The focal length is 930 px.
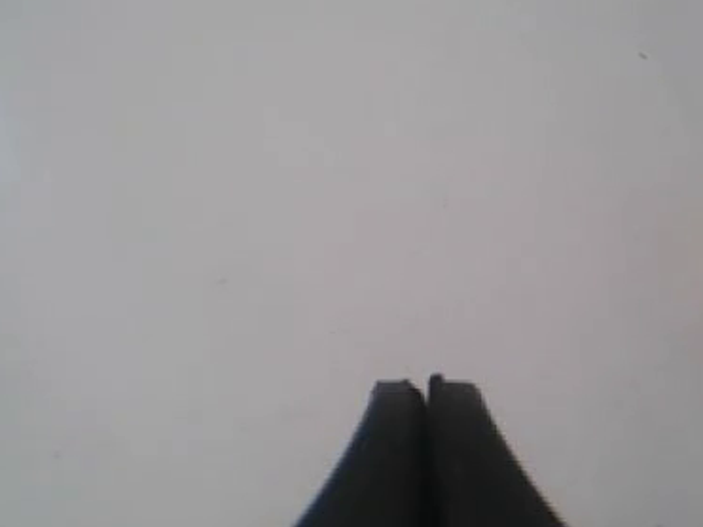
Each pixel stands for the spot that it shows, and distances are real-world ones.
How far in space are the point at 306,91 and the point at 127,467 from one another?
18.7cm

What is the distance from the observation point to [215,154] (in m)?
0.38

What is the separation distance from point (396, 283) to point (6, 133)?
19.6cm

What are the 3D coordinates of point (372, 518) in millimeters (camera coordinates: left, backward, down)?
(-2, -85, 23)

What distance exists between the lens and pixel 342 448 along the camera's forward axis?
0.27 m

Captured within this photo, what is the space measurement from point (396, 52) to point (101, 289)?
0.562 ft

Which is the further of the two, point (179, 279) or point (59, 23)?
point (59, 23)

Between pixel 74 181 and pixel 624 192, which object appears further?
pixel 74 181

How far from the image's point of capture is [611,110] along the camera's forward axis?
363 millimetres

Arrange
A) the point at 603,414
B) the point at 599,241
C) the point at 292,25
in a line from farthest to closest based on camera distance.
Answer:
the point at 292,25
the point at 599,241
the point at 603,414

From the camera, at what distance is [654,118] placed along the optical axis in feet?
1.17

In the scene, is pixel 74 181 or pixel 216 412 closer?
pixel 216 412

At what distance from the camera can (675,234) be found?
0.31 m

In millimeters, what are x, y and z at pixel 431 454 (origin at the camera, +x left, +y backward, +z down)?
(-8, -96, 19)

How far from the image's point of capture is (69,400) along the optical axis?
29.5 centimetres

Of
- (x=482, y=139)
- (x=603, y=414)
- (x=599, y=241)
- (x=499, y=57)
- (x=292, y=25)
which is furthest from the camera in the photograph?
(x=292, y=25)

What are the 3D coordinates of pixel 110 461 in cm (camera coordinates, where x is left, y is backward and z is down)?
(6.8, -27.7, 5.6)

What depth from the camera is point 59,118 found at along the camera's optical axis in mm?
409

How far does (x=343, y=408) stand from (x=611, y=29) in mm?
227

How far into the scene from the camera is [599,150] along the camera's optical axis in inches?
13.67

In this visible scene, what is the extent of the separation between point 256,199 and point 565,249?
117 millimetres

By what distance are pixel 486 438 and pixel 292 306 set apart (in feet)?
0.71

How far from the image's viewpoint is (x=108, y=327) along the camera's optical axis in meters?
0.32
